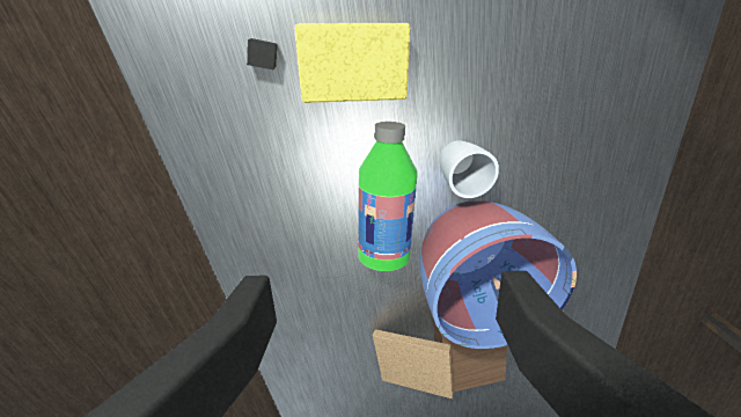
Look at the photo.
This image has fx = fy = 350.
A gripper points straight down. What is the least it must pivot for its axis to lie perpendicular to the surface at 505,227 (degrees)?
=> 89°
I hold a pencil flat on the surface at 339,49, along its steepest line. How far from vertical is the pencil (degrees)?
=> 90°
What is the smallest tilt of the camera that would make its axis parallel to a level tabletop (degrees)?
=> 60°
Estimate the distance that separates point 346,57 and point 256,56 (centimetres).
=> 7.9 centimetres
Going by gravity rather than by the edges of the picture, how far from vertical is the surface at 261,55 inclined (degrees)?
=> 90°
